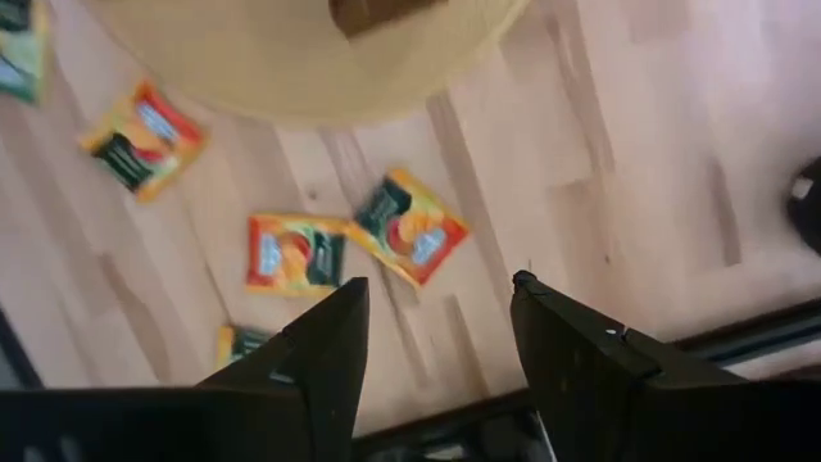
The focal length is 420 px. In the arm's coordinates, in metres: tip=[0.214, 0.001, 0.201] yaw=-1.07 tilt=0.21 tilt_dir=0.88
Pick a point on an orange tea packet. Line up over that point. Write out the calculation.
Orange tea packet: pixel (146, 141)
Where the gripper would land: (443, 205)
Gap right in the image ~ -0.223 m
Gap up in the image ~ 0.047 m
Image right, in the arm's axes = (cos(yaw), sin(yaw)) = (cos(-1.07), sin(-1.07)) = (0.480, -0.877)
Image up, in the arm's axes = (-sin(yaw), cos(yaw)) = (0.877, 0.480)
Move = gap right * image right + gap up * image up = -0.223 * (0.480, -0.877) + 0.047 * (0.877, 0.480) = (-0.066, 0.218) m
Goal = tip + move = (0.214, 0.001) + (-0.066, 0.218) = (0.148, 0.219) m
Distance to move = sqrt((-0.066)**2 + 0.218**2) = 0.228 m
Lined up before moving (within 0.02 m)? 0.228 >= 0.02, so no
